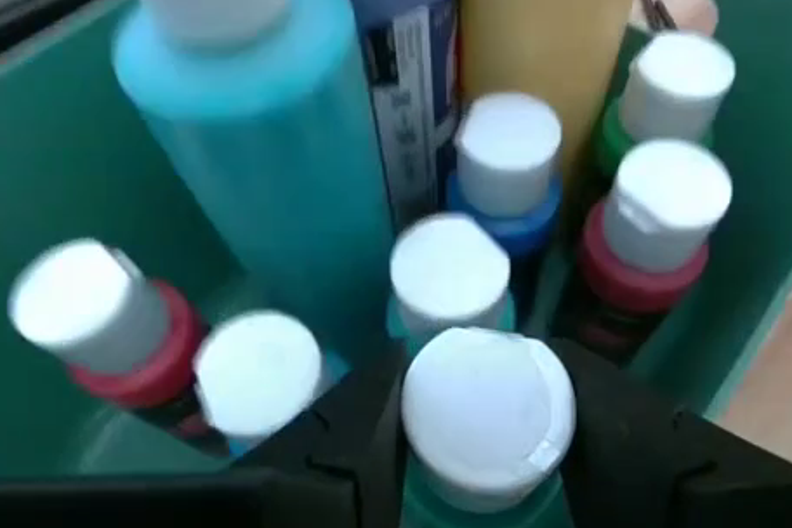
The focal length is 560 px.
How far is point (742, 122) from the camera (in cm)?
18.4
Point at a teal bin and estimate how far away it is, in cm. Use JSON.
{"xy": [16, 167], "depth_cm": 15.1}
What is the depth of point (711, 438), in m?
0.07
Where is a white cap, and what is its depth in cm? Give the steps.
Position in the image: (487, 395)
Edges: (403, 420), (574, 420)
Size in pixels = 574 - 403 = 171 px
Physical size ≈ 2.6 cm
Depth = focal length · physical size / size in pixels = 560 · 2.6 / 171 = 8.5 cm
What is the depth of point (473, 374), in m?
0.09
